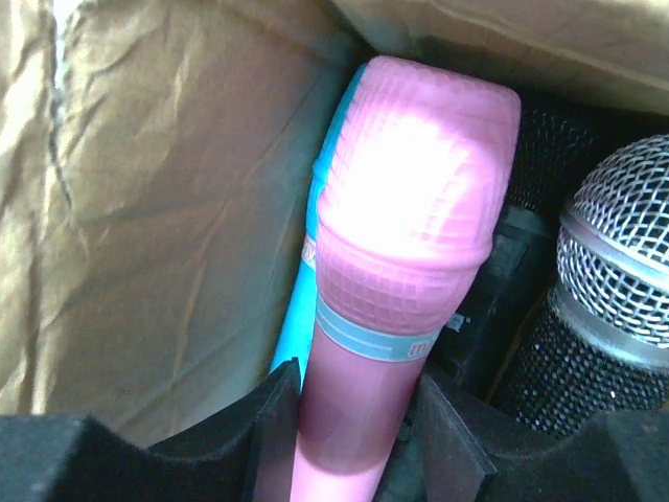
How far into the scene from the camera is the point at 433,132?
0.10 m

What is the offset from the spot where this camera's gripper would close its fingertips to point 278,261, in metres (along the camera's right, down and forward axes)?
(-0.025, -0.034, 0.001)

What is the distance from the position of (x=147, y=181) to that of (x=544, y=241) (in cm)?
10.7

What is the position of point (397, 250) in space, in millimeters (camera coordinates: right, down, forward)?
(14, 0, 100)

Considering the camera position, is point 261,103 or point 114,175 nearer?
point 114,175

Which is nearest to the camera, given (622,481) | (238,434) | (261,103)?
(622,481)

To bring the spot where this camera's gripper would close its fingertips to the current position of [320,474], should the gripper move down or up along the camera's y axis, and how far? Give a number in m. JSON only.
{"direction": "down", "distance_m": 0.027}

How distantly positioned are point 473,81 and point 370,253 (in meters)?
0.04

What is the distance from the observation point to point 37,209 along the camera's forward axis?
7.5 cm

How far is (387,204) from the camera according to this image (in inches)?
3.89

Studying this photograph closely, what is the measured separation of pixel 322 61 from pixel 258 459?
0.10 metres

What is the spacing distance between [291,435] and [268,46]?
0.307ft

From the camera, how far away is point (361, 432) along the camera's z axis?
0.12 metres

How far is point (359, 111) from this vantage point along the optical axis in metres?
0.10

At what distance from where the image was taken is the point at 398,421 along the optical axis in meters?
0.13

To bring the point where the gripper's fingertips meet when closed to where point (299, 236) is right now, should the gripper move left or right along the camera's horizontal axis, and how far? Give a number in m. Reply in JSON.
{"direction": "left", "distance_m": 0.019}

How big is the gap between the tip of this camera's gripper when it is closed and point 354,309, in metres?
0.04

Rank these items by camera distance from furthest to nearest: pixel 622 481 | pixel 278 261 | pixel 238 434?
pixel 278 261, pixel 238 434, pixel 622 481

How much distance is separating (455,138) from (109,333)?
8.3 centimetres

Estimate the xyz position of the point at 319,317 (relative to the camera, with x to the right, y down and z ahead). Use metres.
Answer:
(-0.004, 0.017, 0.119)

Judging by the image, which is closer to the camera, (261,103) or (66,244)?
(66,244)

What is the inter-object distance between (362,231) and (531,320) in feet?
0.23

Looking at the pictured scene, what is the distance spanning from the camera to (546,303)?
12.6cm

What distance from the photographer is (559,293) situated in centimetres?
11.7

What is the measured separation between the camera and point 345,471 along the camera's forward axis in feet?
0.42

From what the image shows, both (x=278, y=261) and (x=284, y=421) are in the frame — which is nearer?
(x=284, y=421)

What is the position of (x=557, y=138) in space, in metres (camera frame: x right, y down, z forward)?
(0.061, -0.031, 0.120)
